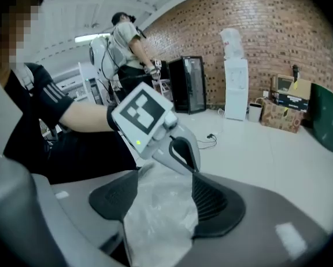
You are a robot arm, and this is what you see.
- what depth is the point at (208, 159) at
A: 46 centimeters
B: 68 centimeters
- B
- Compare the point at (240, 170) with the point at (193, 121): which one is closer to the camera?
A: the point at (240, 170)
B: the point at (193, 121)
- A
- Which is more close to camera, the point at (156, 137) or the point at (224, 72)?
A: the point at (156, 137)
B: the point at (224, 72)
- A
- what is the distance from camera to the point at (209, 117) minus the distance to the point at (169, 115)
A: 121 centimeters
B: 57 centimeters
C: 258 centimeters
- A
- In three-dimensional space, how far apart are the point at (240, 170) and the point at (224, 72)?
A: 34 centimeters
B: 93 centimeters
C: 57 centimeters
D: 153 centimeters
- D
